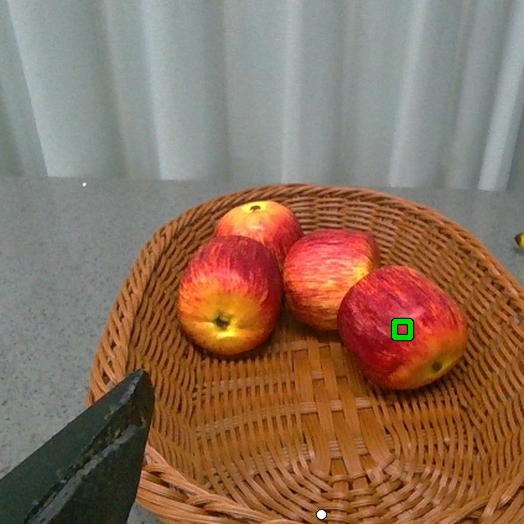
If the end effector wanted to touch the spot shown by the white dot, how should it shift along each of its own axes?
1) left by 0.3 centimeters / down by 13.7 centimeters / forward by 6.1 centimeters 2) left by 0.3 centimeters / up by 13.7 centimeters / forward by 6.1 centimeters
1)
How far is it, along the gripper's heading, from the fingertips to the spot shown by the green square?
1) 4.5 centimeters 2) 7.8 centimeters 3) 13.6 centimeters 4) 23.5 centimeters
3)
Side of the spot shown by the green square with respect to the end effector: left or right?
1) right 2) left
1)
